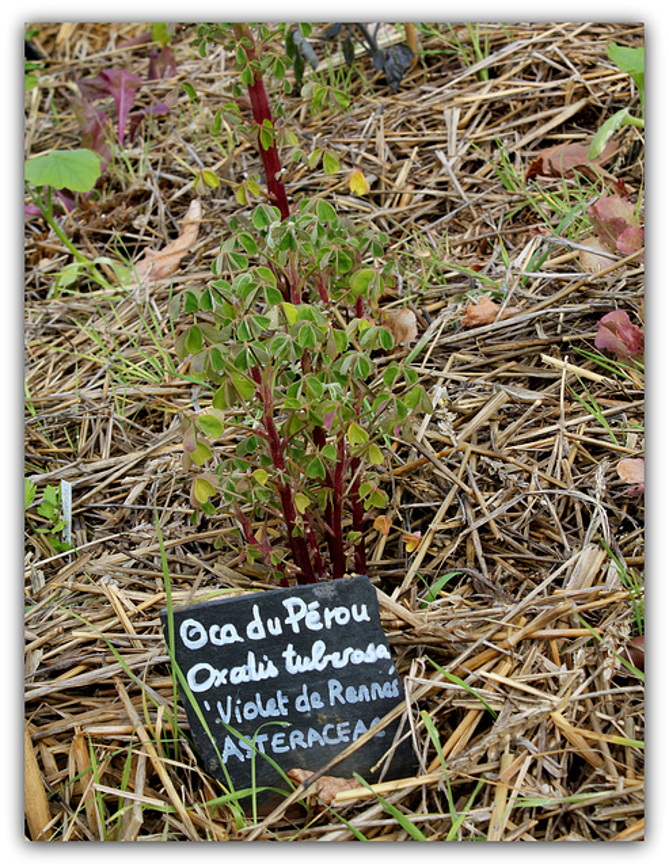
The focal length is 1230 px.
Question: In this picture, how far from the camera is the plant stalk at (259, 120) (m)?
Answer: About 0.902 m from the camera.

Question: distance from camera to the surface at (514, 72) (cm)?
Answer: I'd estimate 116.9 cm.

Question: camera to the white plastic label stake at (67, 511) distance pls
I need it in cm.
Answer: Maybe 90.3 cm.

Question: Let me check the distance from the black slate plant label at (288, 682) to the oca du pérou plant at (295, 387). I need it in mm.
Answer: ~177 mm

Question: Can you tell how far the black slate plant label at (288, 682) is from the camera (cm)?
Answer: Estimated at 73.6 cm.

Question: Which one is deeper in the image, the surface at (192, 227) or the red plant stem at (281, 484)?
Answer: The farther one is the surface at (192, 227).

